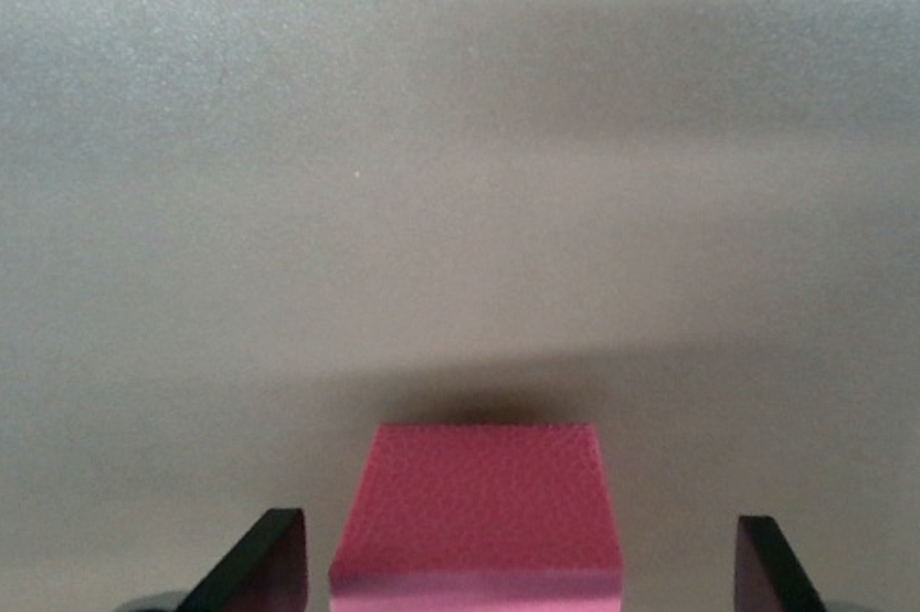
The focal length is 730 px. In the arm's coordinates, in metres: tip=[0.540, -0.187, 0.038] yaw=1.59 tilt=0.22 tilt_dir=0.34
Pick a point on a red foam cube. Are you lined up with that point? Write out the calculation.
Red foam cube: at (477, 569)
Where the gripper would land: (521, 551)
Gap right in the picture ~ -0.008 m
Gap up in the picture ~ 0.010 m (measured parallel to the ground, though from here the point appears below the landing spot)
Picture right, in the arm's axes = (cos(yaw), sin(yaw)) = (cos(1.59), sin(1.59)) = (-0.019, 1.000)
Picture up, in the arm's axes = (-sin(yaw), cos(yaw)) = (-1.000, -0.019)
Move = gap right * picture right + gap up * picture up = -0.008 * (-0.019, 1.000) + 0.010 * (-1.000, -0.019) = (-0.010, -0.008) m
New position = tip + move = (0.540, -0.187) + (-0.010, -0.008) = (0.530, -0.195) m
Length of the move = sqrt((-0.010)**2 + (-0.008)**2) = 0.013 m
Lined up (within 0.02 m)? 0.013 < 0.02, so yes
